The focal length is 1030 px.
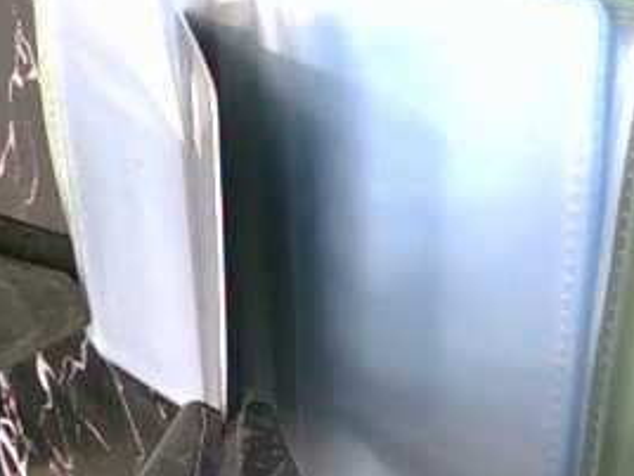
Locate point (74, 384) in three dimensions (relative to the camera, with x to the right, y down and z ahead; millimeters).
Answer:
(-67, 41, 280)

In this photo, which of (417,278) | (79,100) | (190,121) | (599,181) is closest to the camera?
(599,181)

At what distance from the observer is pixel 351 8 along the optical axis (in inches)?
5.18

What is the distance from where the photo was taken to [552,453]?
118 mm

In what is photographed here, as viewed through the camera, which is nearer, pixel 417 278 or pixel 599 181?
pixel 599 181

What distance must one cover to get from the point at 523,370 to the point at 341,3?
5.2cm

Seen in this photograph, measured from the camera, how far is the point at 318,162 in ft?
0.480

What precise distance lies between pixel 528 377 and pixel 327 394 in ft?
0.152

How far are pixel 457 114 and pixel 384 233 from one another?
2.3 cm

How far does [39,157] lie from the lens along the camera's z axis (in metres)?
0.259

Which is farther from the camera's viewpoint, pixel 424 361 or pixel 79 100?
pixel 79 100

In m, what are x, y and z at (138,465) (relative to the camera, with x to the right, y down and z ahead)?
(-0.046, 0.058, 0.256)

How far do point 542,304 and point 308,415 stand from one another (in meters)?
0.060

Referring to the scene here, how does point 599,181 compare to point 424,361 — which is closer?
point 599,181

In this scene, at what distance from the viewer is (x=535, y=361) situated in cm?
11.8

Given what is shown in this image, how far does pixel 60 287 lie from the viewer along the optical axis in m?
0.221

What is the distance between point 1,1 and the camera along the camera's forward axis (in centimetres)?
25.1

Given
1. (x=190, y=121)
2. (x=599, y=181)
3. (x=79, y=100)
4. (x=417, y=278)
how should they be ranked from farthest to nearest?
(x=79, y=100) → (x=190, y=121) → (x=417, y=278) → (x=599, y=181)

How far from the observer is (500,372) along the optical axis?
12.3 cm

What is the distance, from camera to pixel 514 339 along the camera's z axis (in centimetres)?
12.0

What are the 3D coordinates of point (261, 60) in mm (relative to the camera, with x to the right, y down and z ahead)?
(-8, -26, 151)
